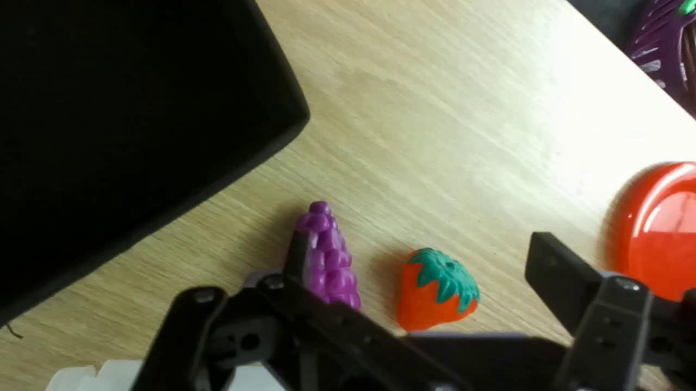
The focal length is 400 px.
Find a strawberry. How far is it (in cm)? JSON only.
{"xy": [432, 299], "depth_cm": 20.7}
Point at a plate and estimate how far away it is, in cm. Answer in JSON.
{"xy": [664, 255], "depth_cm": 30.6}
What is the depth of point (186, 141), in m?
0.201
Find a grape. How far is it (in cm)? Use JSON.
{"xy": [332, 261], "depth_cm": 19.7}
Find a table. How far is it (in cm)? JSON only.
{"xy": [429, 140], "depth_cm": 24.5}
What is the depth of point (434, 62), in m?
0.243
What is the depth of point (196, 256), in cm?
21.0
